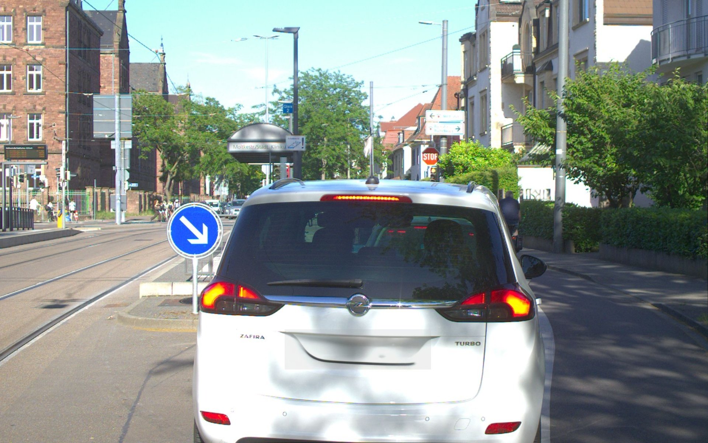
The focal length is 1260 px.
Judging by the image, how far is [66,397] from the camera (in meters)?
9.72

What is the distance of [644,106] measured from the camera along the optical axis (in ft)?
116

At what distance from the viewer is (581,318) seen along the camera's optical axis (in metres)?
16.8

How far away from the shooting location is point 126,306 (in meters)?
17.8

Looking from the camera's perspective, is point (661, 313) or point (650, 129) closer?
point (661, 313)

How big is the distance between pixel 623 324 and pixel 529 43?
2048 inches

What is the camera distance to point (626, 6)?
49.6 metres

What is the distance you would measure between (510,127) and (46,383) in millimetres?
57776

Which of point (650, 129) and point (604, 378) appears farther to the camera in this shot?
point (650, 129)

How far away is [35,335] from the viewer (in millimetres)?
14211

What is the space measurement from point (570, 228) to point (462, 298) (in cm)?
2896

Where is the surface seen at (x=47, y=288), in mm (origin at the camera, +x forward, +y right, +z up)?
(21295, -5134, -1200)

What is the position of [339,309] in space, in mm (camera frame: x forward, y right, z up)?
(5970, -56, -435)

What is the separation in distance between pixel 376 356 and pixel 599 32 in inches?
1835

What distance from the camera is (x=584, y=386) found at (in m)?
11.0

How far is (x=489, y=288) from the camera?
597 cm

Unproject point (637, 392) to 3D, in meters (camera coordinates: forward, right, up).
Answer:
(10.56, 2.39, -1.46)

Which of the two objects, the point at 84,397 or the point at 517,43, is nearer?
the point at 84,397

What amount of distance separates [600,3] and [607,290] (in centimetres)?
3062

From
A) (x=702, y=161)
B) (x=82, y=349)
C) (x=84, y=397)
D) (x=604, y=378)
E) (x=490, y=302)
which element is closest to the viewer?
(x=490, y=302)

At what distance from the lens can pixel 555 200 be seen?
38674 millimetres

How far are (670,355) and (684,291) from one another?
8.41m

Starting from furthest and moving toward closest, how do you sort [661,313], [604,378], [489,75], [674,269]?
1. [489,75]
2. [674,269]
3. [661,313]
4. [604,378]
